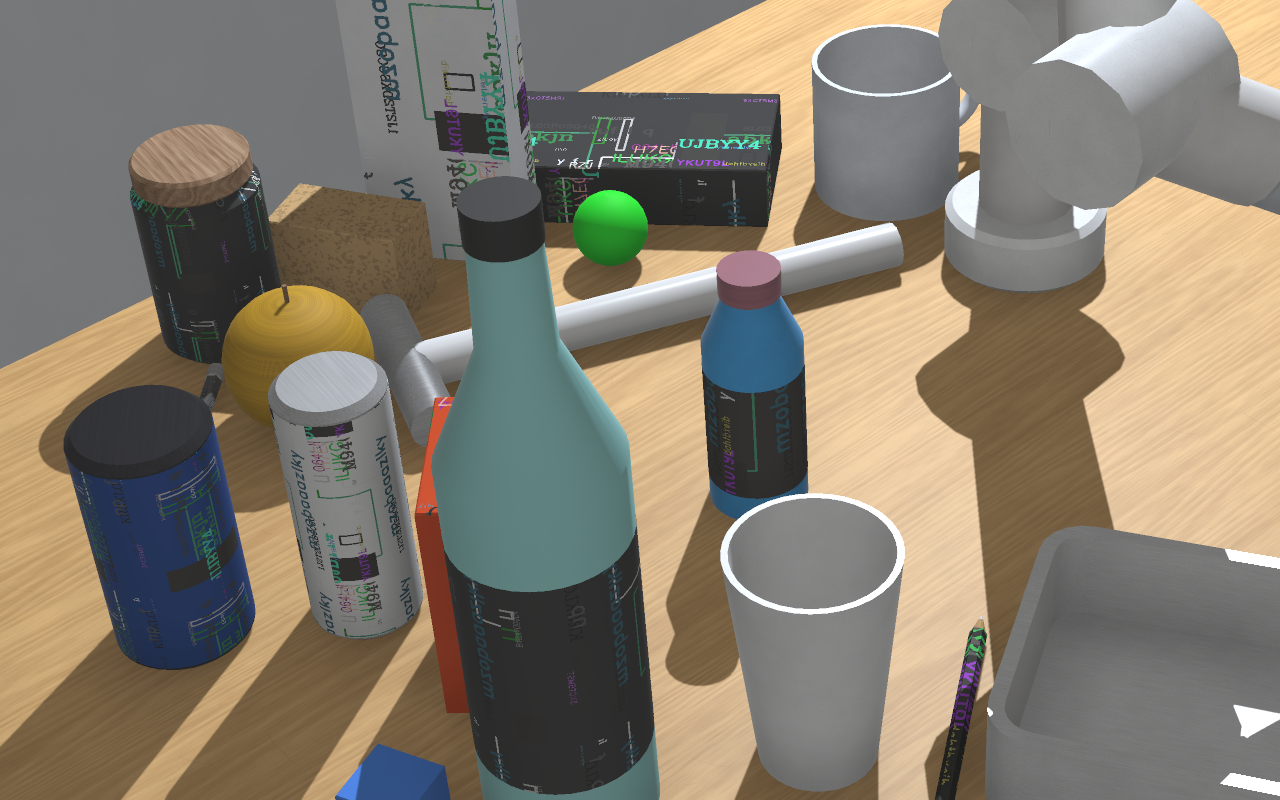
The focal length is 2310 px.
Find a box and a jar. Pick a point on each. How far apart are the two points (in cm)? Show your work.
Box: pixel (658, 153), depth ≈ 133.8 cm
Jar: pixel (201, 233), depth ≈ 120.9 cm
Gap in the image plane ≈ 24.6 cm
Depth gap = 133.8 - 120.9 = 12.9 cm
Straight-line distance = √(gap in the image plane² + depth gap²) = √(24.6² + 12.9²) = 27.8 cm
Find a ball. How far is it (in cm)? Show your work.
Pixel: (610, 228)
Opposite edges: (583, 254), (636, 201)
Size in the image = √((636 - 583)² + (254 - 201)²) = 75 px
Physical size ≈ 4.2 cm
Depth = focal length × physical size / size in the image = 2310 × 4.2 / 75 = 129.4 cm
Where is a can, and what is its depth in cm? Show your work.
Pixel: (347, 493)
Opposite edges: (321, 352), (369, 638)
Size in the image = √((369 - 321)² + (638 - 352)²) = 290 px
Physical size ≈ 13.9 cm
Depth = focal length × physical size / size in the image = 2310 × 13.9 / 290 = 110.7 cm
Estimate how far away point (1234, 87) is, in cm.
96.5
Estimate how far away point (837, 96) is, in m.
1.299
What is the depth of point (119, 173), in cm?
148.1
